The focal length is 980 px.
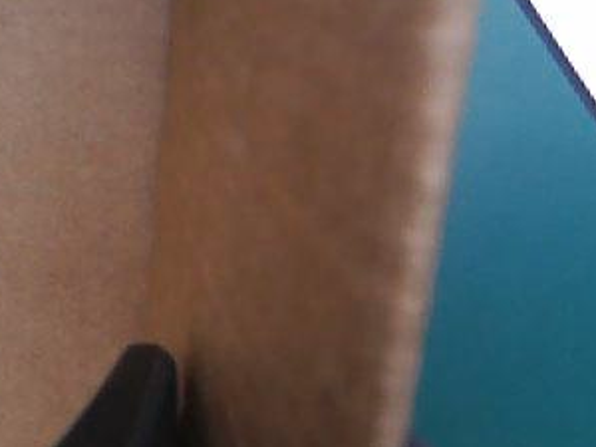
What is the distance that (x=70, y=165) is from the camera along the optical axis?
16.2 cm

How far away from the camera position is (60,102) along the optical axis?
0.159m

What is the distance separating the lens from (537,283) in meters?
0.244

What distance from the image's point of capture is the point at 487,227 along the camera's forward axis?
0.239 m

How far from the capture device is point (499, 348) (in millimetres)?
246

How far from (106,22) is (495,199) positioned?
11.6 centimetres

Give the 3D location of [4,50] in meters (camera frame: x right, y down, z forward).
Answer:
(-0.048, -0.028, 0.156)

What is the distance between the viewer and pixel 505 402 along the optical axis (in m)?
0.249

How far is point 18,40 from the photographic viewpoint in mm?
155

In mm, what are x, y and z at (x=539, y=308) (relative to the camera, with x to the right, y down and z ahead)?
(58, 20, 245)

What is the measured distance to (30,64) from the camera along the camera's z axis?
6.17 inches

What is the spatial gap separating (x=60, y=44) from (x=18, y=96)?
0.037 feet

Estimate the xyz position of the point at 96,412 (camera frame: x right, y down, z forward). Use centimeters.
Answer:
(-2.0, 1.9, 9.9)

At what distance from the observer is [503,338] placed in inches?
9.66
